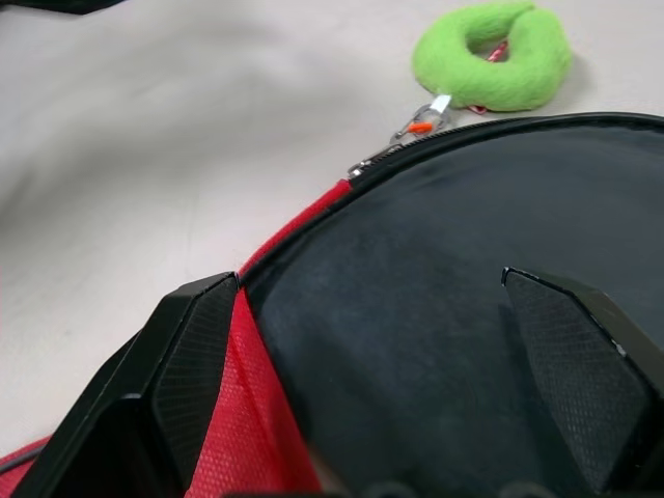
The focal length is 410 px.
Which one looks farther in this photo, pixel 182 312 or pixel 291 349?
pixel 291 349

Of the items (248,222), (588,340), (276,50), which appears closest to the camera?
(588,340)

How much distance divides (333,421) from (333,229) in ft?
0.197

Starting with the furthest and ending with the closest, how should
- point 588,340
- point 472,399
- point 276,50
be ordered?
point 276,50 → point 472,399 → point 588,340

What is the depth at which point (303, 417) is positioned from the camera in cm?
10.6

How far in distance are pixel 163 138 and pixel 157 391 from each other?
0.627ft

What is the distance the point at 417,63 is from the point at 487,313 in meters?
0.145

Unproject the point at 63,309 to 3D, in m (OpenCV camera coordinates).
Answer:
(-0.110, 0.026, 0.170)

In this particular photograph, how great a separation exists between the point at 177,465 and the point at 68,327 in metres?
0.128

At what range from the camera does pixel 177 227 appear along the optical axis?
0.184 meters

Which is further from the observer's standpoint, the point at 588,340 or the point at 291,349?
the point at 291,349

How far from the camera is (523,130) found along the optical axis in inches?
6.29

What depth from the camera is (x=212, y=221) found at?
0.183 metres

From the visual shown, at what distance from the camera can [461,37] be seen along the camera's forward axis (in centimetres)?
19.5

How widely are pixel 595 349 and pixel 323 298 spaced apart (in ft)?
0.238

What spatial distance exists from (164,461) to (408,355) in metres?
0.067

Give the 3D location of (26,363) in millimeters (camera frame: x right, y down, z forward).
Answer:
(-117, 45, 158)

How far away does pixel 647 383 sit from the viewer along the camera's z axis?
0.060 metres

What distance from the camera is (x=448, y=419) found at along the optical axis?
0.106 meters

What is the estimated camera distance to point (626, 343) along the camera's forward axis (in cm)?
6.5

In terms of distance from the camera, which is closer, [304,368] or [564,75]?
[304,368]

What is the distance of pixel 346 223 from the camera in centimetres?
13.7

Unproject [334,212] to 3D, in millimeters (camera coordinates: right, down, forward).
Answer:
(3, -13, 142)
